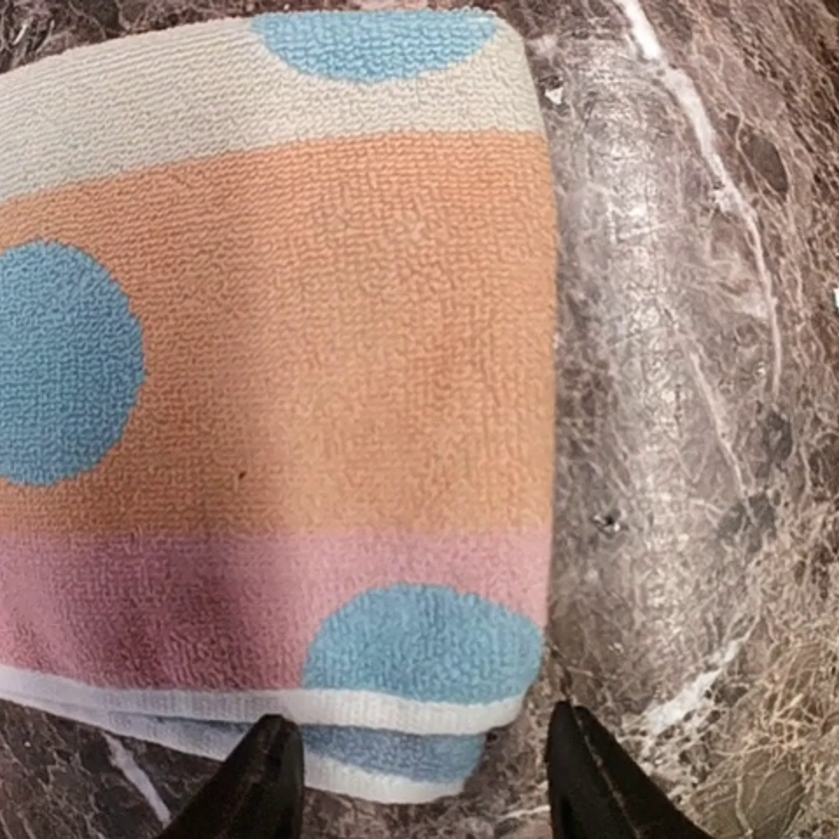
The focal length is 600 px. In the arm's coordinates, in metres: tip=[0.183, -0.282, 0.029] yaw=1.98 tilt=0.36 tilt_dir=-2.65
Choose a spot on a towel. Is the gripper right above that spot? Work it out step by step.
Towel: pixel (210, 280)
Where the gripper would land: (426, 739)
Gap right in the picture ≈ -0.033 m
Gap up in the picture ≈ 0.077 m
Picture right, in the arm's axes = (cos(yaw), sin(yaw)) = (cos(1.98), sin(1.98)) = (-0.398, 0.917)
Picture up, in the arm's axes = (-sin(yaw), cos(yaw)) = (-0.917, -0.398)
Move = gap right * picture right + gap up * picture up = -0.033 * (-0.398, 0.917) + 0.077 * (-0.917, -0.398) = (-0.057, -0.061) m
Goal = tip + move = (0.183, -0.282) + (-0.057, -0.061) = (0.126, -0.343) m
Length of the move = sqrt((-0.057)^2 + (-0.061)^2) = 0.083 m
Lined up (within 0.02 m)? 0.083 >= 0.02, so no
